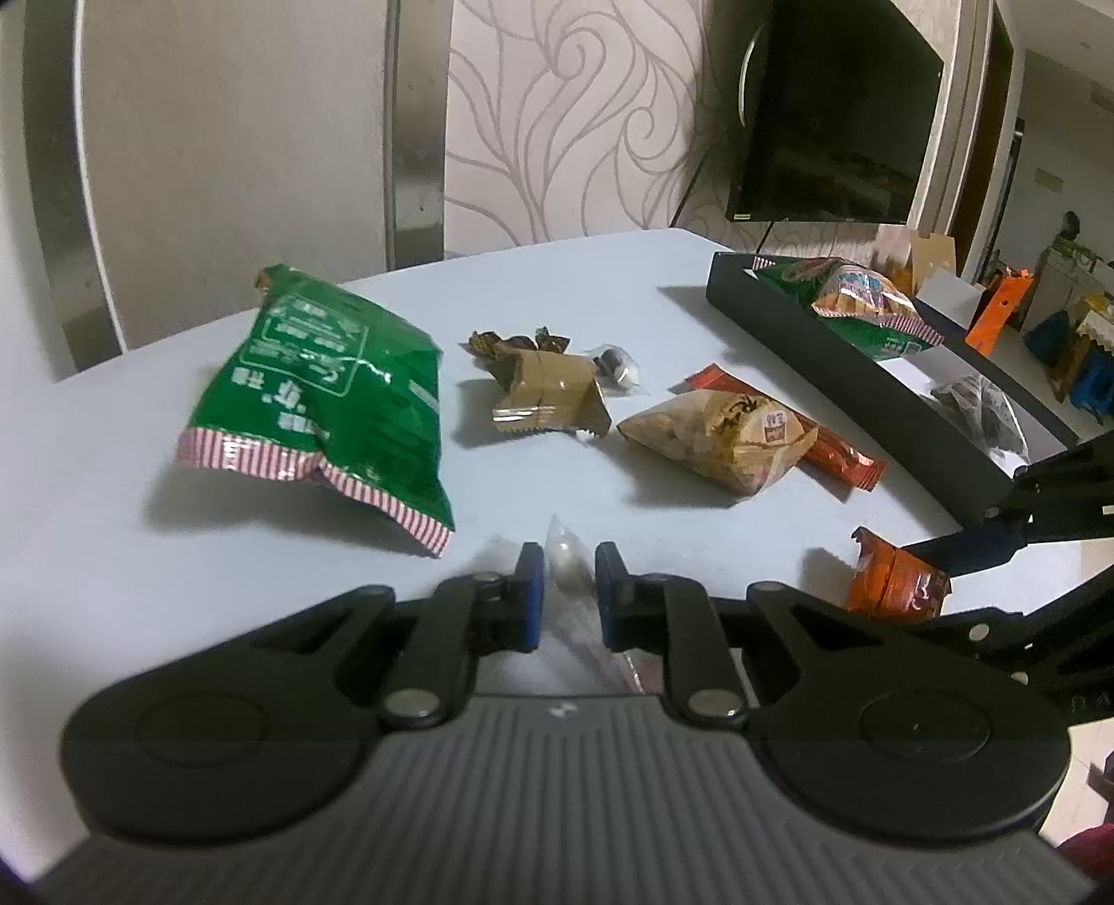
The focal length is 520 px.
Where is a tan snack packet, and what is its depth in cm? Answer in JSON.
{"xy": [740, 441], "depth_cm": 19.9}
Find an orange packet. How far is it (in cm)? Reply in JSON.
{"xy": [829, 454], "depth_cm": 24.2}
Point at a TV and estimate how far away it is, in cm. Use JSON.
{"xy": [833, 143], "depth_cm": 74.4}
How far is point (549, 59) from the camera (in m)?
0.477
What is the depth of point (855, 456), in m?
0.241
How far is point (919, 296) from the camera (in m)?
1.212
